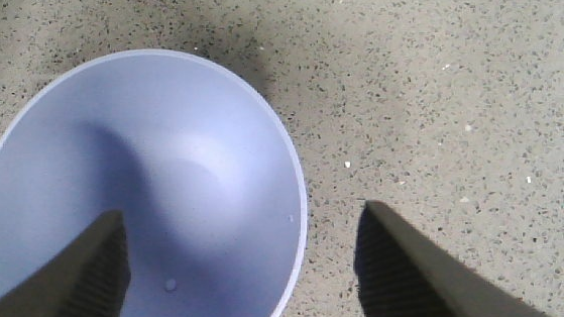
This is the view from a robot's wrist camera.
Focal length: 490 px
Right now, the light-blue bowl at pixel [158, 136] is 0.187 m from the gripper tips.
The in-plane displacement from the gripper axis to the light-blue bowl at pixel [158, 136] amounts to 0.050 m to the left and 0.049 m down.
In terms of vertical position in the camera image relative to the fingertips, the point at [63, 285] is further down.
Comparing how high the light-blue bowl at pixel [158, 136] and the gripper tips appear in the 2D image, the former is higher.
